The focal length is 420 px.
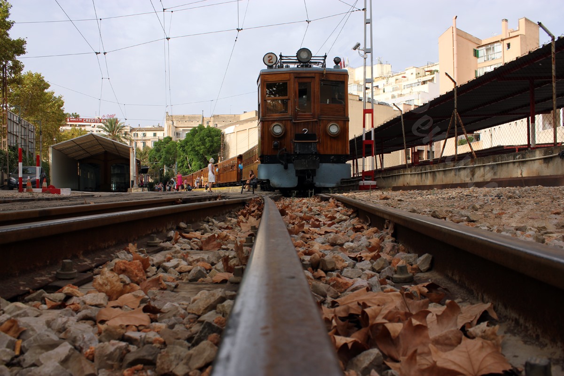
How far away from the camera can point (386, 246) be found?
10.5ft

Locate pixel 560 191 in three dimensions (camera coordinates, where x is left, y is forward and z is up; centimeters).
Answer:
(-383, 575, -5)

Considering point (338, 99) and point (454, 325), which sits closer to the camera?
point (454, 325)

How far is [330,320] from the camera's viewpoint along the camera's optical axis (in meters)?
1.50

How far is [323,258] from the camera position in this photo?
2.59 m

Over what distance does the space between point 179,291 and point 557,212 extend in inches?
152

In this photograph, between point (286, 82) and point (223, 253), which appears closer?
point (223, 253)

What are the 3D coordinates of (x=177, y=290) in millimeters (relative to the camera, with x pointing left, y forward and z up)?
(556, 2223, -543)

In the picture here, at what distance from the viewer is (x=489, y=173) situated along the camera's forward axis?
8.82 m

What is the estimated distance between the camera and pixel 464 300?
1934 mm

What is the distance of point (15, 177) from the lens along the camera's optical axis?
21812 millimetres

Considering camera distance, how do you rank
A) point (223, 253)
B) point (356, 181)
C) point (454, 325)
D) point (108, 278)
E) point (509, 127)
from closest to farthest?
1. point (454, 325)
2. point (108, 278)
3. point (223, 253)
4. point (356, 181)
5. point (509, 127)

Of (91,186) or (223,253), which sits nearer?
(223,253)

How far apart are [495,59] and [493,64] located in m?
0.64

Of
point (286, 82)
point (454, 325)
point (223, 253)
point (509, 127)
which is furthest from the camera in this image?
point (509, 127)

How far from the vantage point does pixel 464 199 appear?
20.7 ft

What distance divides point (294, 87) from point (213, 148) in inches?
2250

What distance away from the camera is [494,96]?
1256 centimetres

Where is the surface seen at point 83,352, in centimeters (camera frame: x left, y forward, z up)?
(64, 134, -53)

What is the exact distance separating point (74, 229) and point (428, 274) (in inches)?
88.9

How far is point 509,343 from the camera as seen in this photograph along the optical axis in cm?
142

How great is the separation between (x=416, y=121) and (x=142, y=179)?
1188 inches

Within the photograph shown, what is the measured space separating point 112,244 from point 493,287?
106 inches
